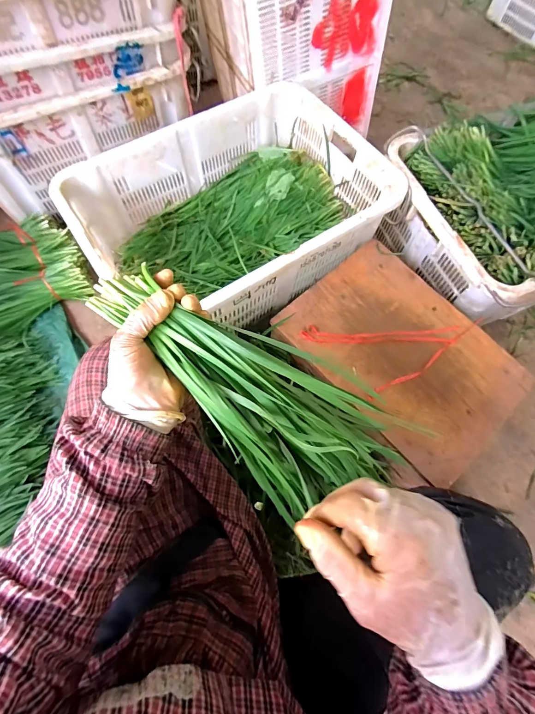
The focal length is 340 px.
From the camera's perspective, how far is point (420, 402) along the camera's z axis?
0.654 m

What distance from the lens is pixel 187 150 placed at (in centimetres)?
83.8

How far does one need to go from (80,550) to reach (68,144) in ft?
3.318

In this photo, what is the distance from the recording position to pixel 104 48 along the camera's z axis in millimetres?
763

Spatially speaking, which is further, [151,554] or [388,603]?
[151,554]

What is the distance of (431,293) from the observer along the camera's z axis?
0.744m

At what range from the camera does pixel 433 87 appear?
1417 millimetres

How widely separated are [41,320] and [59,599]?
2.823ft

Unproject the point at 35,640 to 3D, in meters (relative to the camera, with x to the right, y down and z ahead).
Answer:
(-0.175, 0.214, 0.256)

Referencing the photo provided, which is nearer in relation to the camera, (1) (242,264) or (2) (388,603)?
(2) (388,603)

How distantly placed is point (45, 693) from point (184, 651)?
0.129 metres

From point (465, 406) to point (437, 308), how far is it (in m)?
0.215

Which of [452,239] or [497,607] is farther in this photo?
[452,239]

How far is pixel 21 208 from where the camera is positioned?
0.972m

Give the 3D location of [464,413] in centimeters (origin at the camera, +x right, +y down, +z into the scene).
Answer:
(37.5, 10.8, 64.7)

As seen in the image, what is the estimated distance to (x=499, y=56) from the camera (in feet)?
4.907

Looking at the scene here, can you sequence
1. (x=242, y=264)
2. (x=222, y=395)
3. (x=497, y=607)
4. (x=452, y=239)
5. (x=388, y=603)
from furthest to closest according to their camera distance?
(x=242, y=264) → (x=452, y=239) → (x=497, y=607) → (x=222, y=395) → (x=388, y=603)

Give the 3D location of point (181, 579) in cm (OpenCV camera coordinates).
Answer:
(-10.8, 27.8, 42.4)

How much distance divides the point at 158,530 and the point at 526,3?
92.80 inches

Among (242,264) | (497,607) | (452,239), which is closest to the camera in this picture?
(497,607)

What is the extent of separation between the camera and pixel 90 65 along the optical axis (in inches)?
30.70

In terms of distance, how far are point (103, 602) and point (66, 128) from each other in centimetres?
103.3

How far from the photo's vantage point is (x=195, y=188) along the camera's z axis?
92.3 centimetres
